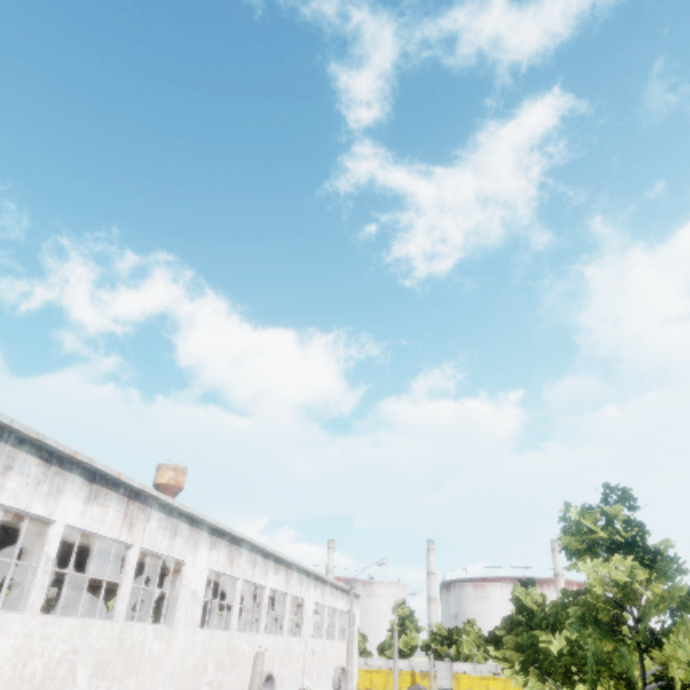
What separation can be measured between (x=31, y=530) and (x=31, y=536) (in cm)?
31

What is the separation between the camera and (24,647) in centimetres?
1364

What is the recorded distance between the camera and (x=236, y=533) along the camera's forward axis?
25.9 meters

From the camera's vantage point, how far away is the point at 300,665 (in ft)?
113

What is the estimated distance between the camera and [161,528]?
20405 millimetres

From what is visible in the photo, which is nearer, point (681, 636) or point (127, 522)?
point (681, 636)

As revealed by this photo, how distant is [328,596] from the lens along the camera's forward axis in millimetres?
42185

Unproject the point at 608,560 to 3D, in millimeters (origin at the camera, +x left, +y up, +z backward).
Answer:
(-8382, -6939, -15790)

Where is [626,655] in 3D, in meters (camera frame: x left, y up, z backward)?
(-8.68, -9.64, -15.08)

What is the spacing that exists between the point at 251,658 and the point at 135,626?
11.5 metres

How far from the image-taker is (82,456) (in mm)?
16099

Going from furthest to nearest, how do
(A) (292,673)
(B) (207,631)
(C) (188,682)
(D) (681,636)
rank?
(A) (292,673) → (B) (207,631) → (C) (188,682) → (D) (681,636)

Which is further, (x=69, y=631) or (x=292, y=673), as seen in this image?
(x=292, y=673)

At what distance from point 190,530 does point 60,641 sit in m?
7.86

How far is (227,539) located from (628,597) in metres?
18.8

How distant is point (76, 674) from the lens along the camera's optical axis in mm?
15242

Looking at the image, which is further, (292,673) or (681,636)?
(292,673)

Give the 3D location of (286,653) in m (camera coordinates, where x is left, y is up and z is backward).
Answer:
(3.82, -20.37, -31.97)

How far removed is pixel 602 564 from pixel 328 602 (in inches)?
1296

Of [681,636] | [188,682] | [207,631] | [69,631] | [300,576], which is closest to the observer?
[681,636]

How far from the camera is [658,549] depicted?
13.9 meters

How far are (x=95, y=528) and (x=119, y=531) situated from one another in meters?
1.29

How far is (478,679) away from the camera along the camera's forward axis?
191ft
